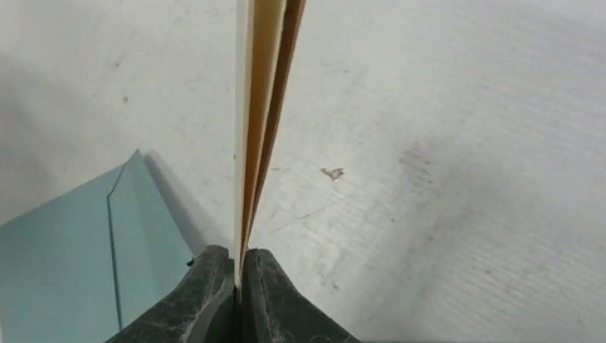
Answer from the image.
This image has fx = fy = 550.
Question: Compare the depth of point (x=115, y=30) and point (x=215, y=143); which is closer to the camera?
Answer: point (x=215, y=143)

Question: From the camera, how far is point (x=282, y=226) in inches? Just the number.
Answer: 10.5

Question: Estimate the true distance between point (x=484, y=48) and point (x=115, y=30). Give it in inches. Just the number.
Answer: 8.7

Question: Less than 4 inches from the camera: is that where point (x=508, y=185) is? Return a boolean.
Answer: False

Question: how far point (x=282, y=226) from point (x=508, y=185)
Give it in inches. Just the number.
Answer: 4.0

Question: Please tell me the depth of point (x=187, y=245) as seen from the camera. Give it in inches. Just the number.
Answer: 11.1

